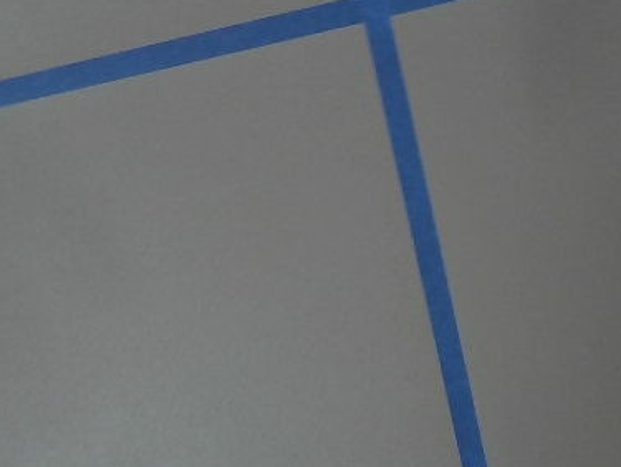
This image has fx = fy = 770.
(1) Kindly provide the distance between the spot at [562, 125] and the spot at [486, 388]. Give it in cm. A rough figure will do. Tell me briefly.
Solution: A string stretched from the spot at [562, 125] to the spot at [486, 388] would measure 11cm.
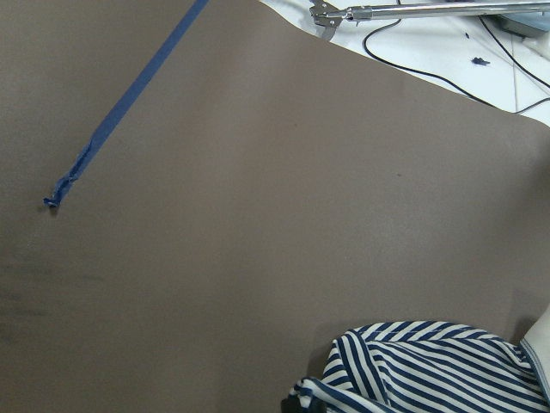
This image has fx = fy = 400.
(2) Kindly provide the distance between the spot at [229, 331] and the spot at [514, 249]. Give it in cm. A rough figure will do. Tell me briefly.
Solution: A string stretched from the spot at [229, 331] to the spot at [514, 249] would measure 22cm.
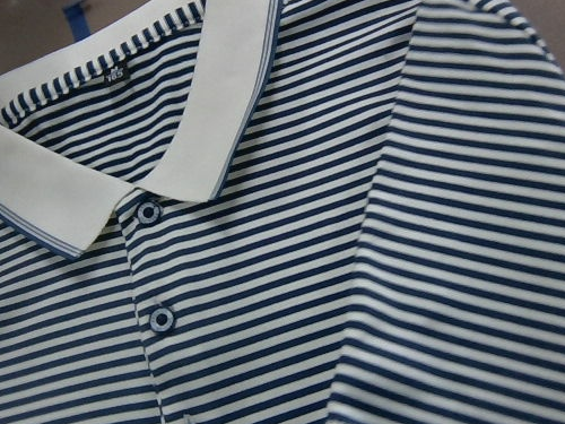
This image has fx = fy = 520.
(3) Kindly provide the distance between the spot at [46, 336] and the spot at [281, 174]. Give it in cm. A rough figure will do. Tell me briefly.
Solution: A string stretched from the spot at [46, 336] to the spot at [281, 174] would measure 13cm.
